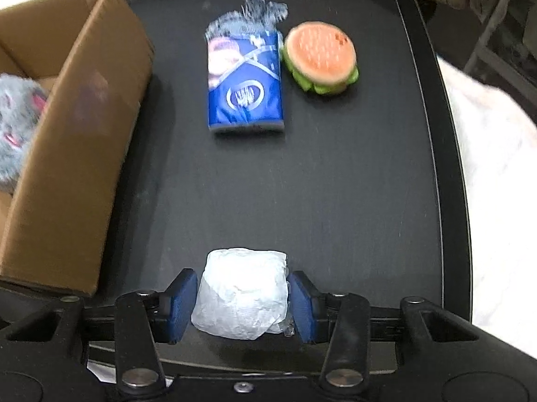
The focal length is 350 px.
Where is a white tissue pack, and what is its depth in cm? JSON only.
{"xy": [244, 291], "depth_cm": 13.1}
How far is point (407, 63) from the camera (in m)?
0.25
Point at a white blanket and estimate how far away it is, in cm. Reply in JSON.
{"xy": [522, 190], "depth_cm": 19.7}
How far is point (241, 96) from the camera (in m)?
0.23
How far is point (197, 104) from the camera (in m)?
0.26
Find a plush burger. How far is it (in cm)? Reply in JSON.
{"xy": [320, 56], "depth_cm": 22.7}
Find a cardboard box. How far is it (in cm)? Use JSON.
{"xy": [65, 165], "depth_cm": 17.2}
